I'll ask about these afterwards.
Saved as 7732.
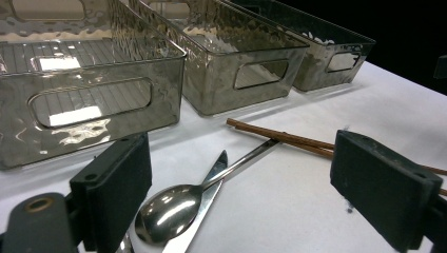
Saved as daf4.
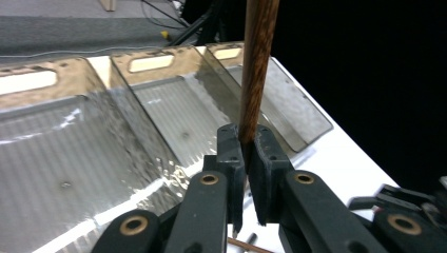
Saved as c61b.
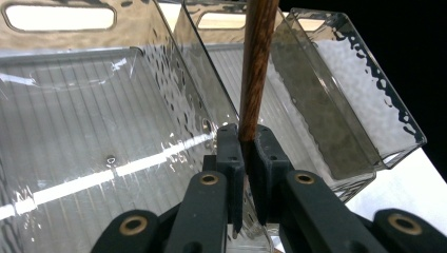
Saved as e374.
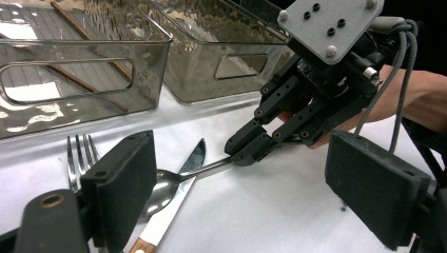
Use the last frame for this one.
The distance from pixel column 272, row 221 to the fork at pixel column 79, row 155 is 160 millimetres.
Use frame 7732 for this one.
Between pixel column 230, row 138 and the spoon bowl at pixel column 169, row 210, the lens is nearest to the spoon bowl at pixel column 169, row 210.
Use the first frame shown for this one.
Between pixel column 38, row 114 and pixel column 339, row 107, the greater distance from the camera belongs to pixel column 339, row 107.
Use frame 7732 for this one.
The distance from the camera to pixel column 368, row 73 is 480 millimetres.
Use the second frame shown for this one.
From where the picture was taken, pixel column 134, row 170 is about 305 millimetres away.
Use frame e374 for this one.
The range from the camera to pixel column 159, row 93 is 231 millimetres.
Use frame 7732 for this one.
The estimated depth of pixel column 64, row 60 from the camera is 309 millimetres.
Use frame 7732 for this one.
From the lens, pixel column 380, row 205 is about 74 millimetres away.
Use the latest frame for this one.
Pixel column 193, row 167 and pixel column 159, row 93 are 86 millimetres apart.
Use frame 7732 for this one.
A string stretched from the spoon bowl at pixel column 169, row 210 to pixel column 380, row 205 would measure 129 millimetres.
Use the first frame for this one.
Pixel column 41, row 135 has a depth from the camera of 165 millimetres.
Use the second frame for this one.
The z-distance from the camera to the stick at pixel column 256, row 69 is 73 millimetres.
